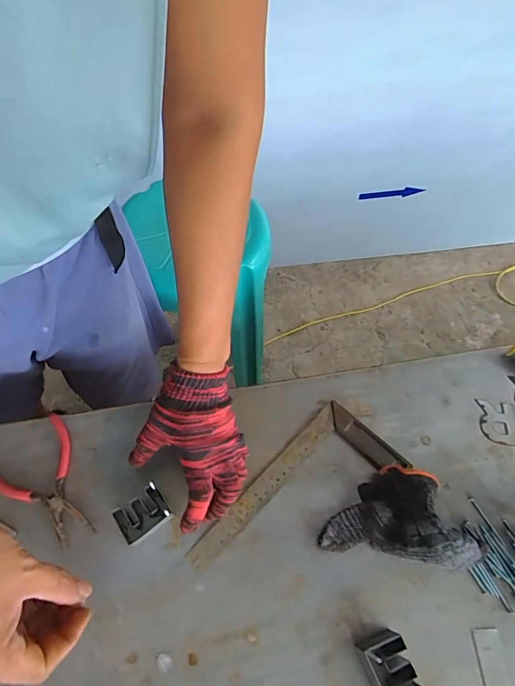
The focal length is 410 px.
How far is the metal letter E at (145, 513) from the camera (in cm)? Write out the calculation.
Edges: (120, 530), (163, 497)
True size: about 5.9 cm
Size in the image = sqrt((163 - 120)^2 + (530 - 497)^2) = 54 px
Depth = focal length * true size / size in the image = 410 * 5.9 / 54 = 44.8 cm
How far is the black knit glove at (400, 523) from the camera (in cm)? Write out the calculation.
Edges: (320, 531), (483, 555)
True size: about 17.1 cm
Size in the image = sqrt((483 - 320)^2 + (555 - 531)^2) = 165 px
Depth = focal length * true size / size in the image = 410 * 17.1 / 165 = 42.5 cm
